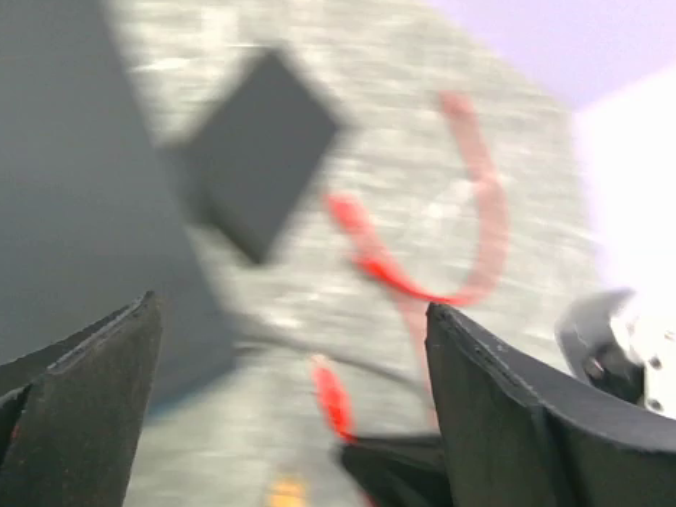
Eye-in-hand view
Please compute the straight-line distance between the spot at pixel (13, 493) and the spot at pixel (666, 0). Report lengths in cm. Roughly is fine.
83 centimeters
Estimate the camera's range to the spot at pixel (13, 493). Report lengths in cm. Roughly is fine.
8 centimeters
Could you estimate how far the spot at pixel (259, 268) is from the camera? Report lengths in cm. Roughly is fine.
40 centimeters
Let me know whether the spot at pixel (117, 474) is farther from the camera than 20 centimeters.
no
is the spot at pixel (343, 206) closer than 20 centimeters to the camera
no
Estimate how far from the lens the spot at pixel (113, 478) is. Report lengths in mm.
116 millimeters
